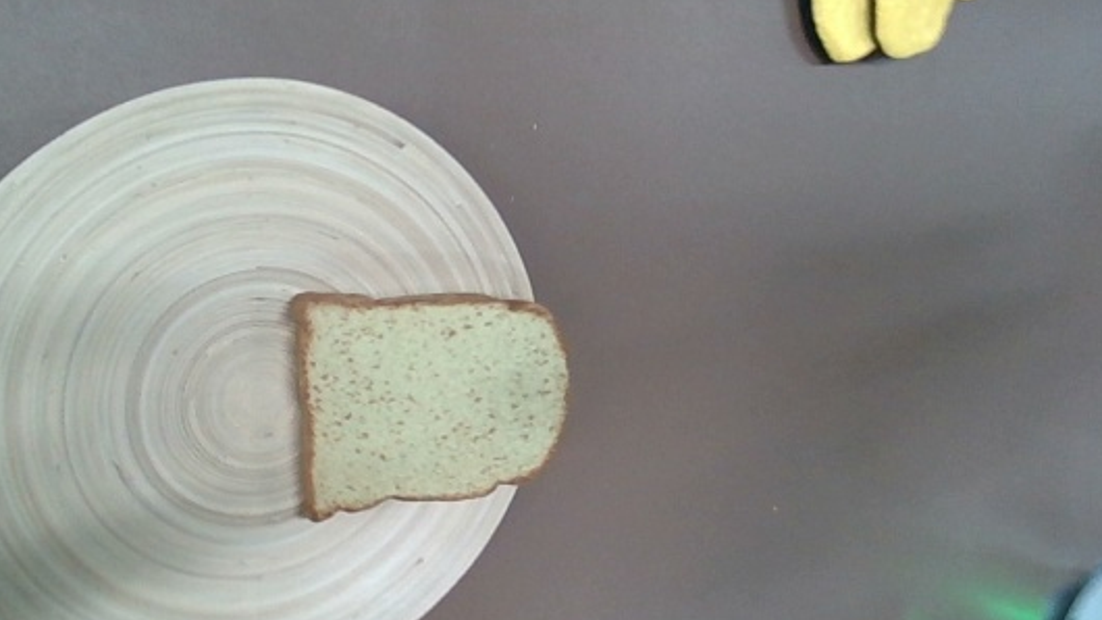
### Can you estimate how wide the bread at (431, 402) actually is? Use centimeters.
14.1cm

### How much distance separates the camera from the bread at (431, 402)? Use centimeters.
41.7cm

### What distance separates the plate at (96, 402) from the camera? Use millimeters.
363mm

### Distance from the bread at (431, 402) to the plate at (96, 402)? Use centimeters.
15.9cm

